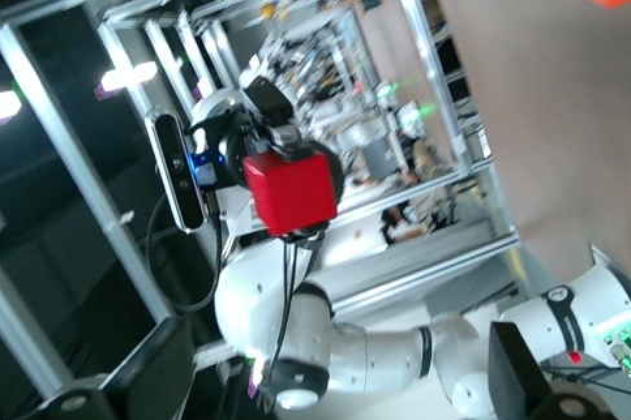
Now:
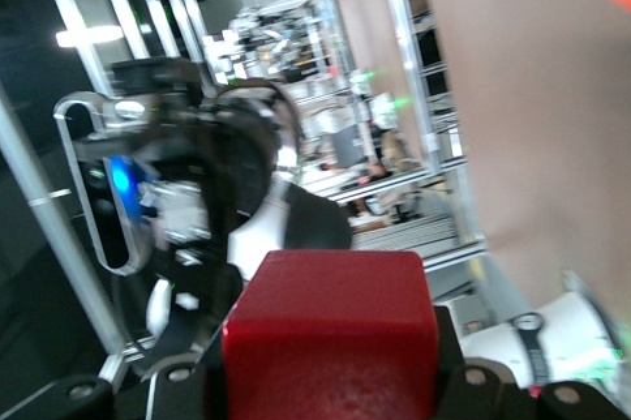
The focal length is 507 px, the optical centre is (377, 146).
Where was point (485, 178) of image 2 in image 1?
[511, 171]
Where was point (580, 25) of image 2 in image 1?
[573, 22]
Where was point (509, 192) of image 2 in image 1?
[533, 181]
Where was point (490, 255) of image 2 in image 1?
[524, 244]
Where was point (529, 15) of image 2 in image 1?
[531, 17]
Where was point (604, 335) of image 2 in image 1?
[627, 300]
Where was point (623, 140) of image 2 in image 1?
[620, 118]
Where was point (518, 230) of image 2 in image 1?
[545, 216]
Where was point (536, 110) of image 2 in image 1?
[547, 101]
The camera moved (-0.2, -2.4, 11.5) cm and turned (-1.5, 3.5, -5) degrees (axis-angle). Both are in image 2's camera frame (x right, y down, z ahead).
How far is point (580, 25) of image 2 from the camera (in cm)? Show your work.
Match in image 1: (573, 22)
Lens distortion: small
Corrected for the turn = (573, 22) rotated by (1.5, -3.5, 5) degrees = (550, 27)
Shift in x = 550 - 580 = -30 px
Pixels from centre = 550 - 377 = 173 px
Depth = (focal length * move right - pixels from centre * move ahead) / shift = (507 * (-0.2) - 173 * 11.5) / (-30) = (-101.4 - 1989.5) / (-30) = -2090.9 / (-30) = 69.7 cm
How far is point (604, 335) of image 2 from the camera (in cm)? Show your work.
Match in image 1: (627, 300)
Lens distortion: small
Corrected for the turn = (627, 300) rotated by (1.5, -3.5, 5) degrees = (575, 301)
Shift in y = 301 - 335 = -34 px
Pixels from centre = 301 - 146 = 155 px
Depth = (focal length * move down - pixels from centre * move ahead) / shift = (507 * (-2.4) - 155 * 11.5) / (-34) = (-1216.8 - 1782.5) / (-34) = -2999.3 / (-34) = 88.2 cm
